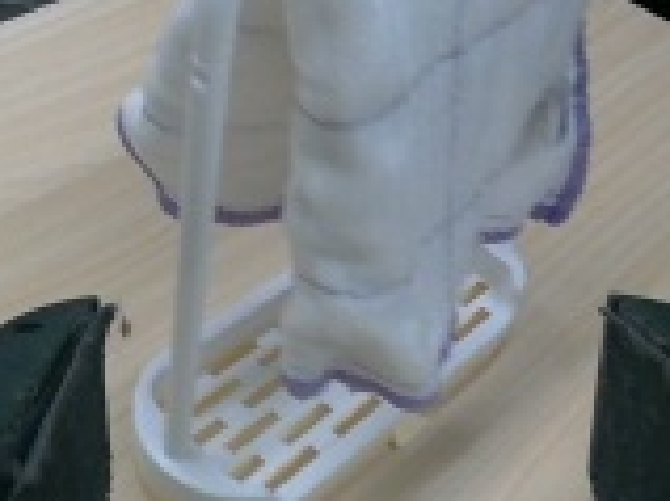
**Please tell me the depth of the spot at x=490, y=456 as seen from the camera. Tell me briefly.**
Around 31.7cm.

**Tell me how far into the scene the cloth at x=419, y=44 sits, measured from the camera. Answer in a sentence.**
The camera is 19.2cm from the cloth at x=419, y=44.

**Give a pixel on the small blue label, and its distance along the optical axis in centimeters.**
I can't spot any small blue label.

